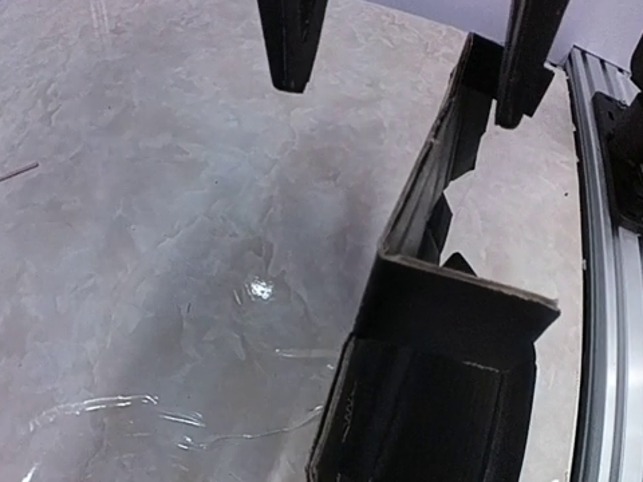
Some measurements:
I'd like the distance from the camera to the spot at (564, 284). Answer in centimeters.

I'd say 30.8 cm.

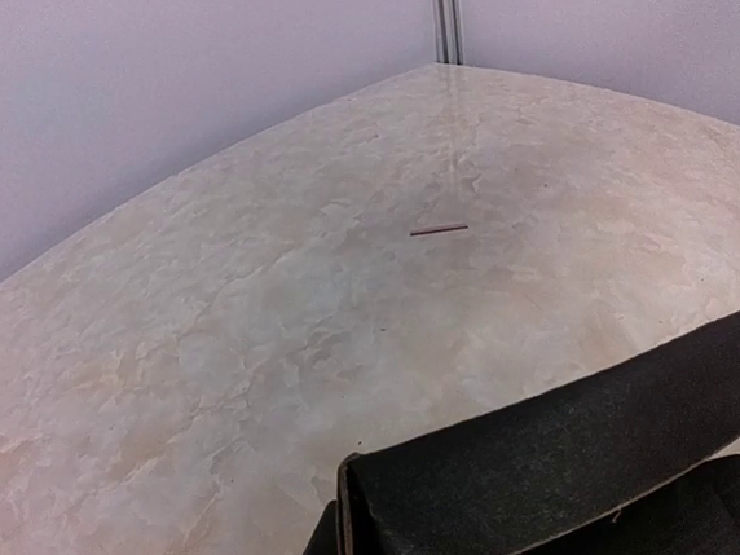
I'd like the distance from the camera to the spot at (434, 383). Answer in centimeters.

I'd say 18.5 cm.

